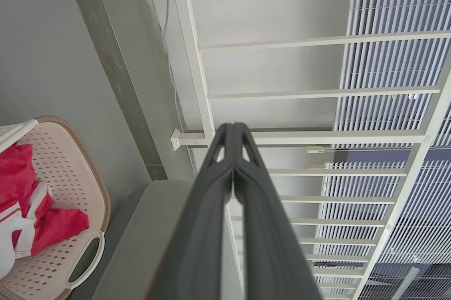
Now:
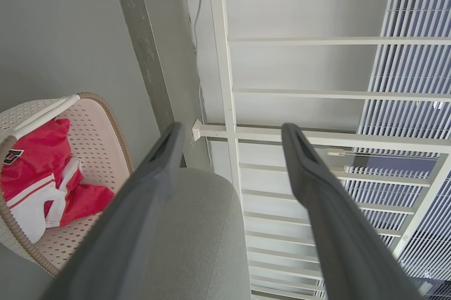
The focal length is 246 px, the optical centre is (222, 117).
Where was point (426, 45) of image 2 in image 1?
[391, 41]
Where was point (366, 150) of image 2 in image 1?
[343, 145]
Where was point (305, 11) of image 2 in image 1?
[273, 14]
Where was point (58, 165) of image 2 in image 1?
[23, 193]
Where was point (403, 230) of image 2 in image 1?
[386, 219]
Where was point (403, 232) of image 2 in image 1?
[387, 221]
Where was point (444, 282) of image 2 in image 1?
[430, 265]
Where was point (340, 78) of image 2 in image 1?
[313, 77]
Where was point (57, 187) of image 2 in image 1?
[24, 215]
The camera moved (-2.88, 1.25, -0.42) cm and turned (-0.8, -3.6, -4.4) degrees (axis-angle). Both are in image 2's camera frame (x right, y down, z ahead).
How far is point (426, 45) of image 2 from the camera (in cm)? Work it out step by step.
Same point in image 1: (391, 41)
Lens distortion: too large to triangulate
Depth ≈ 73.6 cm
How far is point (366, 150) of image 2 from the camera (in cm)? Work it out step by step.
Same point in image 1: (343, 145)
Lens distortion: small
Corrected for the turn = (343, 145) rotated by (0.8, 3.6, 4.4) degrees = (360, 153)
Parallax in x = 360 − 366 = -6 px, too small to triangulate
Depth ≈ 102.2 cm
